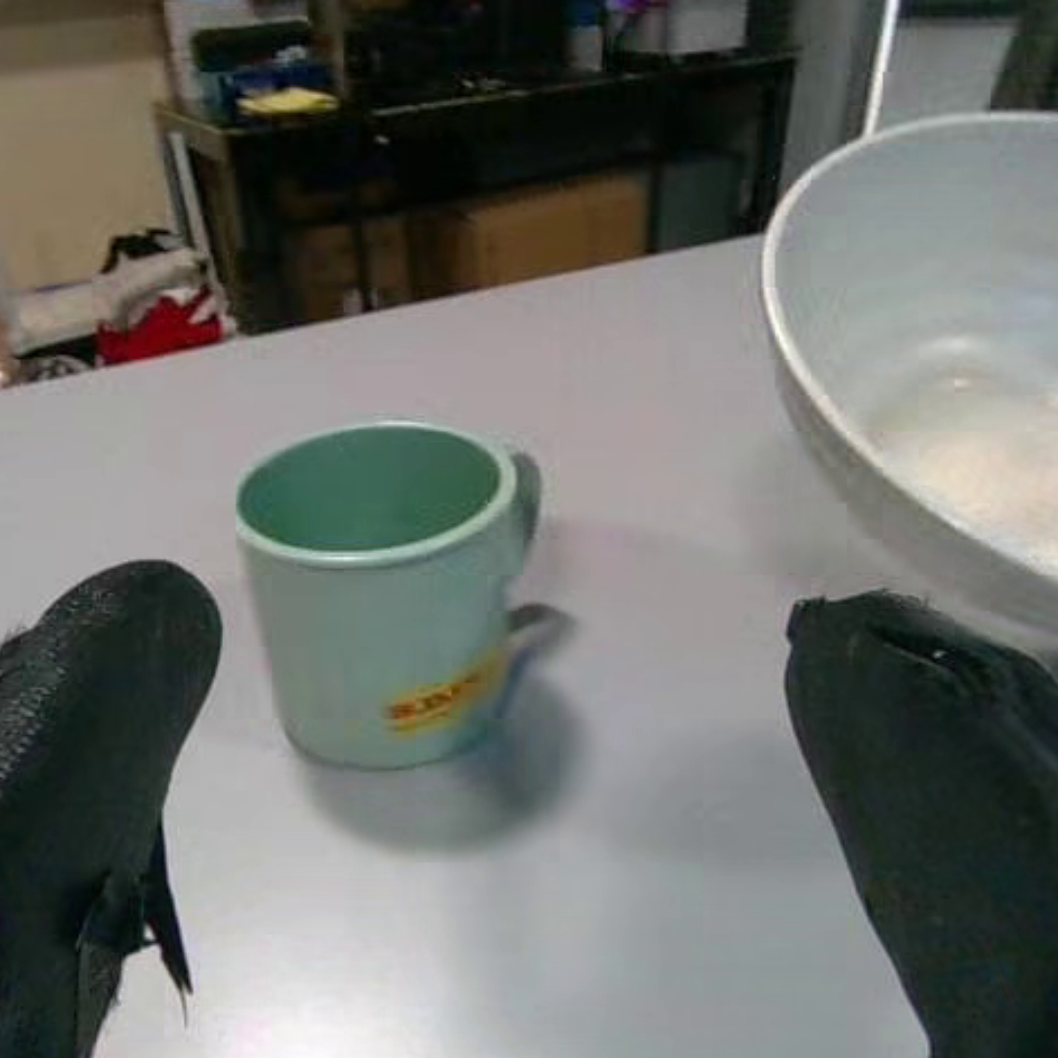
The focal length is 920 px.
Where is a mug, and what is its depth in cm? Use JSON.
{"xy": [362, 652], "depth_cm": 24.1}
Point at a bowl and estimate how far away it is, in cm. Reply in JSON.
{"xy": [946, 270], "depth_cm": 24.9}
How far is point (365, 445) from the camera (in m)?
0.288
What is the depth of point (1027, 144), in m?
0.235
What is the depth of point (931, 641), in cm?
7.8
